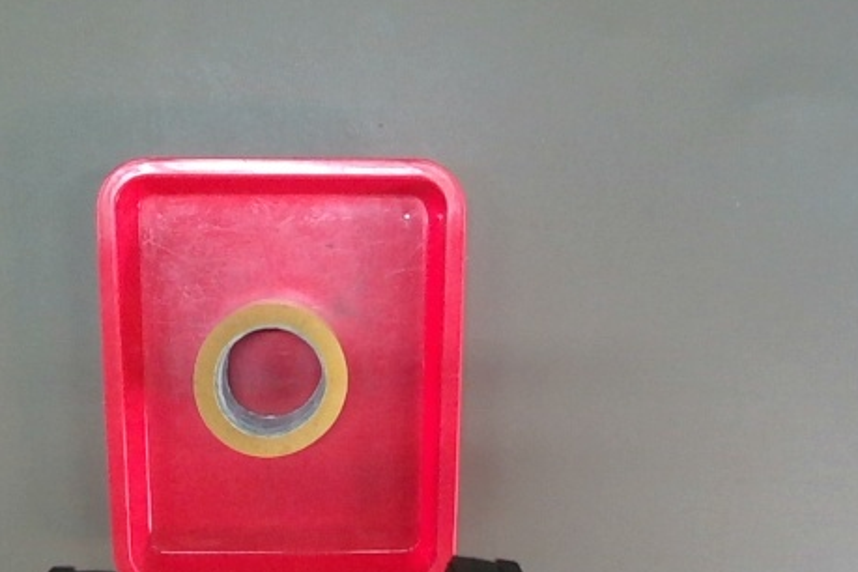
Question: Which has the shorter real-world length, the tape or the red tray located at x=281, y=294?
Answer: The tape

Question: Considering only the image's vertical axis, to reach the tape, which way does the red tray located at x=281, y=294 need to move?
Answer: Down

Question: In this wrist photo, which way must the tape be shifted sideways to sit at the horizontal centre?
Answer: Right

